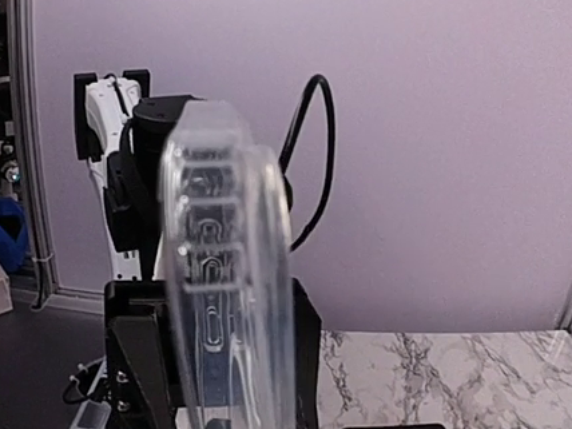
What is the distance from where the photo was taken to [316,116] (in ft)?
2.19

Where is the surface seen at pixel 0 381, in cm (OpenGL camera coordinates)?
(-41.0, -24.9, -55.2)

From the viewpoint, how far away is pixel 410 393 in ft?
2.08

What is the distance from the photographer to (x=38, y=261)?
74.1 centimetres

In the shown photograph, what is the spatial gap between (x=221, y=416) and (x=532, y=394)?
2.410 ft

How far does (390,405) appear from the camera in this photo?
2.001 feet

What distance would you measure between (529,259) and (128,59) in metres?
0.77

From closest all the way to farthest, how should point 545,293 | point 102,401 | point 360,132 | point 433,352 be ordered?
point 102,401 < point 360,132 < point 433,352 < point 545,293

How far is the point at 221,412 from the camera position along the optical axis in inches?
2.63

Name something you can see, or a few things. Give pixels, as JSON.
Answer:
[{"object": "case", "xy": [229, 312]}]

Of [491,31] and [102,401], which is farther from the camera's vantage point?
[491,31]

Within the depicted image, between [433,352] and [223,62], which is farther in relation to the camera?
[433,352]

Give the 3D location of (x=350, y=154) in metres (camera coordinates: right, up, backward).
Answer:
(0.099, 0.091, -0.694)

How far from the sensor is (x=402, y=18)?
61.2 cm

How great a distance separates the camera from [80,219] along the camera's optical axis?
2.397ft

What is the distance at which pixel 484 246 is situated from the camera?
0.77 meters

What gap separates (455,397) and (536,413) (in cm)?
13.6

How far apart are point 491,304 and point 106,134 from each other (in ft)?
2.42
